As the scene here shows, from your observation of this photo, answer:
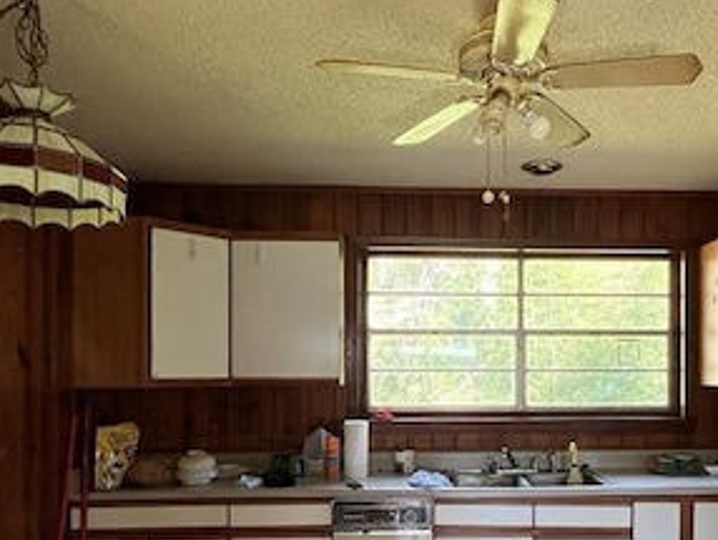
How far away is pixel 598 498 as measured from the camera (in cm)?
293

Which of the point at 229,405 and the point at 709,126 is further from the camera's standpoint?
the point at 229,405

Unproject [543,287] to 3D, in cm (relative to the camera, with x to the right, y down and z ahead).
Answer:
(104, 11, 370)

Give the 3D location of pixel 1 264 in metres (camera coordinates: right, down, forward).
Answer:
(-1.30, 0.01, 2.79)

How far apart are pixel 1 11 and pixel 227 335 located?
1705mm

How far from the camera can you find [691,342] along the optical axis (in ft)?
11.5

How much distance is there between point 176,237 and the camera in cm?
338

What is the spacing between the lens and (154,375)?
325cm

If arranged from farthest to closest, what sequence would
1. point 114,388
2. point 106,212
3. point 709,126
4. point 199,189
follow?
point 199,189 → point 114,388 → point 709,126 → point 106,212

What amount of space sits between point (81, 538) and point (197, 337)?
101 cm

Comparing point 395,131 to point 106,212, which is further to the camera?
point 395,131

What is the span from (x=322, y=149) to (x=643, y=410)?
85.6 inches

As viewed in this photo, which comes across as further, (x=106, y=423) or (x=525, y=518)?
(x=106, y=423)

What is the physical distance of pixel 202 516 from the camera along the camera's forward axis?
10.1ft

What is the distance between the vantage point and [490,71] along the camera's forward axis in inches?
73.6

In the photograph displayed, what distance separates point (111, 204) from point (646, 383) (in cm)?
288

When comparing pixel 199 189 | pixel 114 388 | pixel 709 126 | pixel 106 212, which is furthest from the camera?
pixel 199 189

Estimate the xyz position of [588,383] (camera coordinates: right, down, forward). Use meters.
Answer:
(1.28, 0.63, 3.59)

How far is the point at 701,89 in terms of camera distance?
2.33 metres

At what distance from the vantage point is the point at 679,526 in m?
2.88

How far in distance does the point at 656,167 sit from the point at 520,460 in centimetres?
164

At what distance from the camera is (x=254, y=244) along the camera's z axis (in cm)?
353

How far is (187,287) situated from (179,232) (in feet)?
0.84
